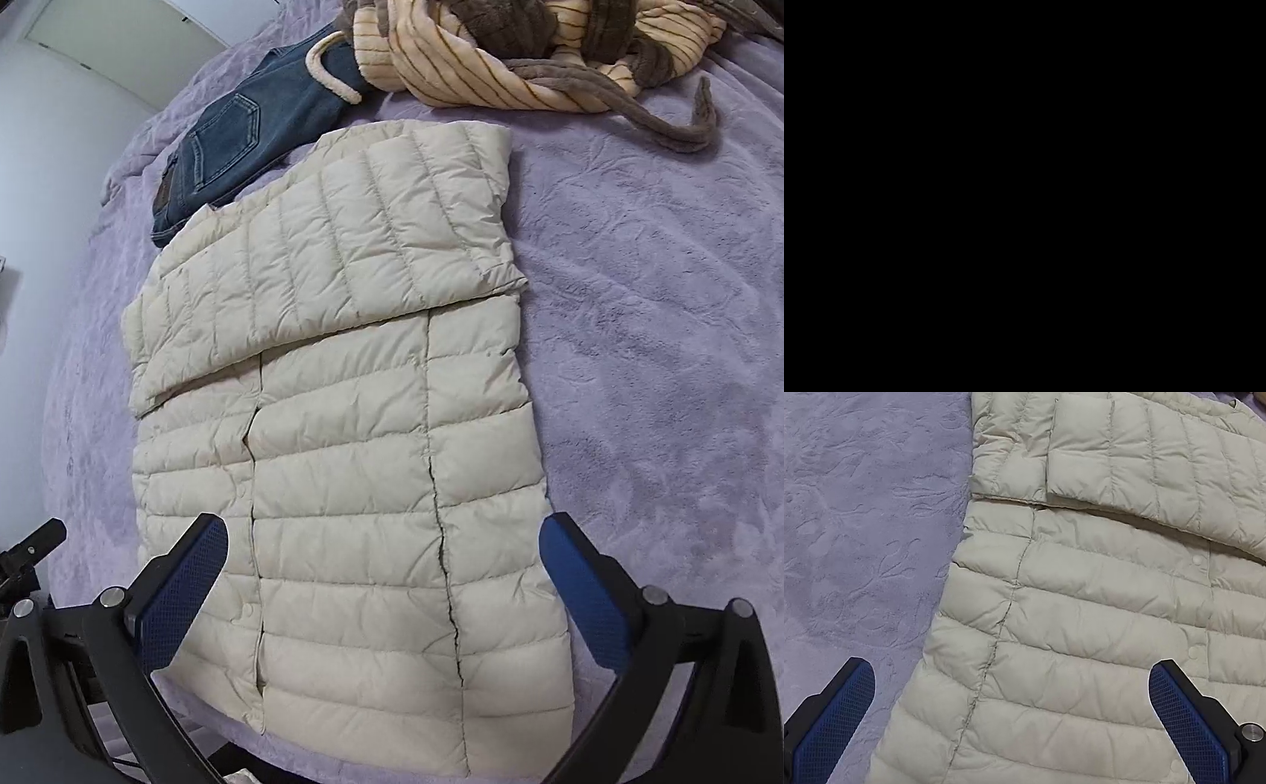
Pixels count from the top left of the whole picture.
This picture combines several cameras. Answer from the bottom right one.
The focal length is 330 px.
The range from the camera to the jacket at x=1114, y=629 is 237 mm.
The range from the camera to the bed at x=794, y=469 is 296 mm.
The range from the camera to the spot at pixel x=1083, y=711 is 220 mm.
The range from the camera to the spot at pixel x=1014, y=544 is 260 mm.
The range from the camera to the spot at pixel x=1154, y=529 is 274 mm.
The range from the camera to the spot at pixel x=1000, y=747 is 211 mm.
From the viewpoint of this photo, the spot at pixel x=1178, y=464 is 266 mm away.
